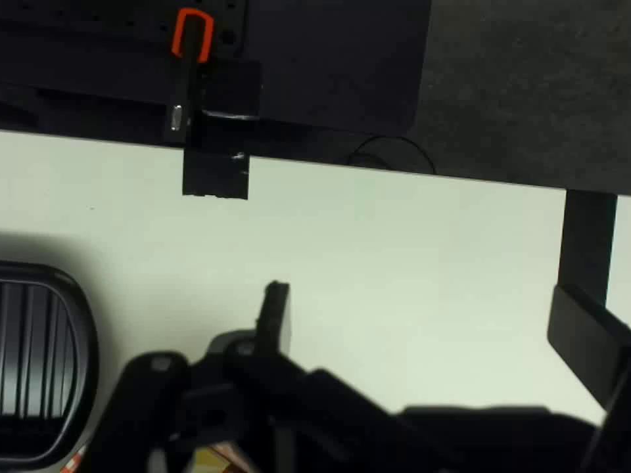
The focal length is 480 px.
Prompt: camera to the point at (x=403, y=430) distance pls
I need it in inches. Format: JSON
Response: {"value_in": 3.2}

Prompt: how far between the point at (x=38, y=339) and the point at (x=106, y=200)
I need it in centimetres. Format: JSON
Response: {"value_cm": 11.7}

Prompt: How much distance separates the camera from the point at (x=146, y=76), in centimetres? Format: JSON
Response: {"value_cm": 40.5}

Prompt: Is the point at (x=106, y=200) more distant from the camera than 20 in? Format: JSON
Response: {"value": false}

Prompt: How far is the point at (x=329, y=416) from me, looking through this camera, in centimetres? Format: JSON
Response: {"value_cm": 8.6}

